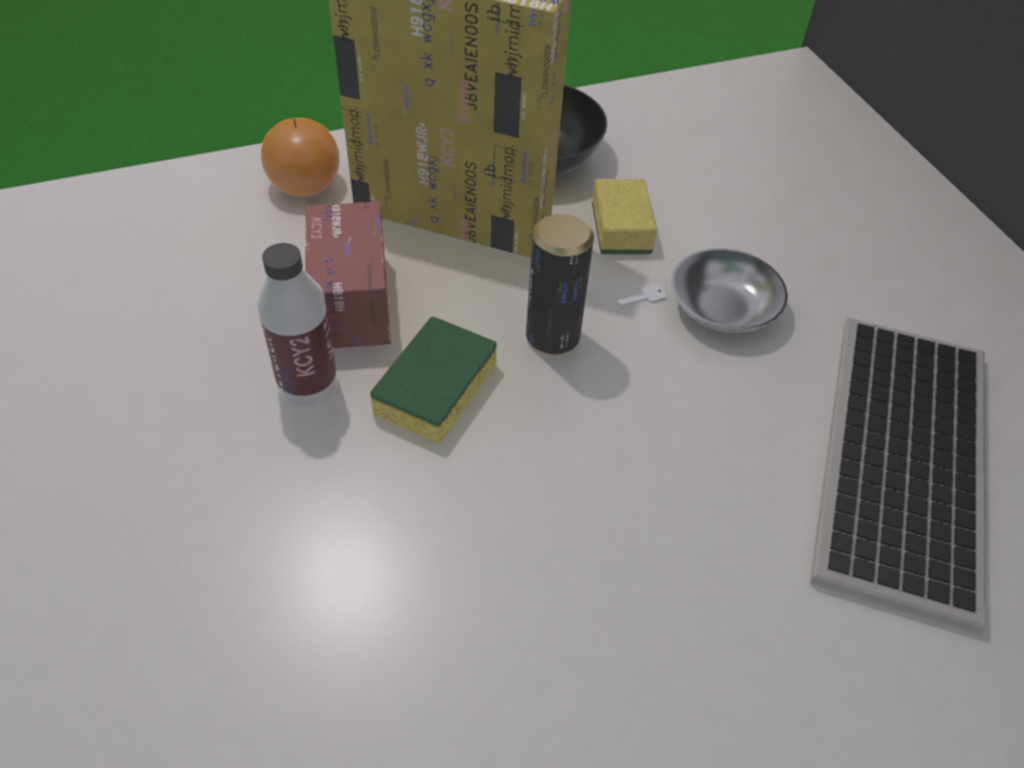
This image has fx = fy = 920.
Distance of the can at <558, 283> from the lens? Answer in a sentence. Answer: I'd estimate 31 inches.
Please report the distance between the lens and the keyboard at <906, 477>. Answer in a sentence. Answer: It's roughly 31 inches from the lens.
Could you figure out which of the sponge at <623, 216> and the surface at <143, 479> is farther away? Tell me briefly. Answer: Looks like the sponge at <623, 216>.
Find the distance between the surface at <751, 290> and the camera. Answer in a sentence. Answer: It's 37 inches away.
